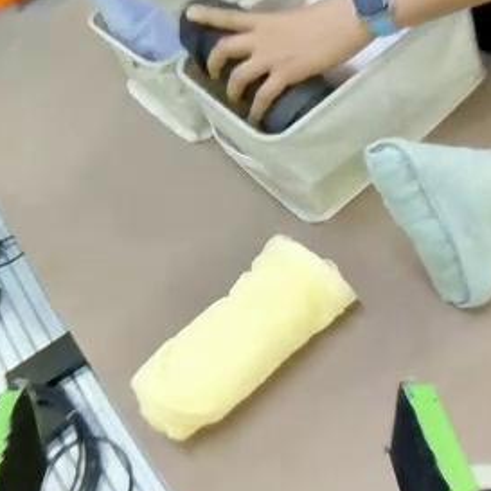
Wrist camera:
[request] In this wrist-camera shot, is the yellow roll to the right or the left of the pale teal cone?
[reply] Left.
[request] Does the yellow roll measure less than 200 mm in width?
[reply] Yes.
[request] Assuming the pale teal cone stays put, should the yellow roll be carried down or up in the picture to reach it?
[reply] Up.
